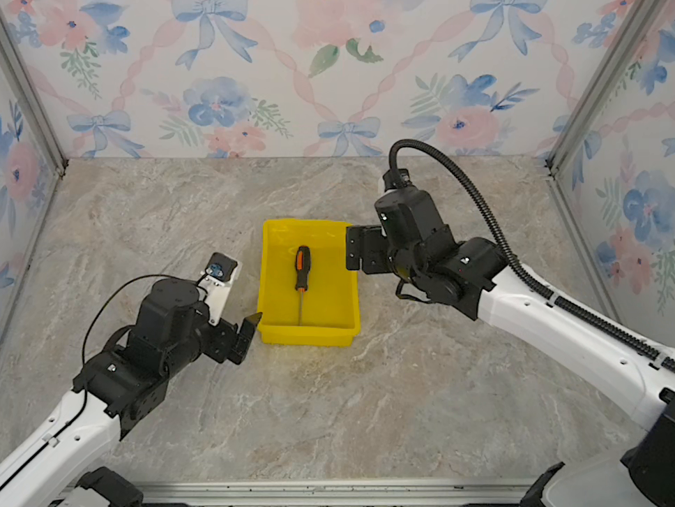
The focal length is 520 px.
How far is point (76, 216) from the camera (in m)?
1.129
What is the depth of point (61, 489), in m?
0.502
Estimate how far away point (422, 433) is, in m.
0.847
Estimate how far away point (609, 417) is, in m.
0.858
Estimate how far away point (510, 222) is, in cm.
111.7
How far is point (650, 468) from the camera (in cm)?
45.4
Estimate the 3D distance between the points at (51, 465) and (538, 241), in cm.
97.9
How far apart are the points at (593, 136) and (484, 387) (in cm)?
61.8
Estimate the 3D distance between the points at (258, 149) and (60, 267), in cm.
50.7
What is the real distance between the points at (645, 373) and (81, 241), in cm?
97.0
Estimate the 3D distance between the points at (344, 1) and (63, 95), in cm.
62.1
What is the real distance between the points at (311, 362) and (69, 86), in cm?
74.9
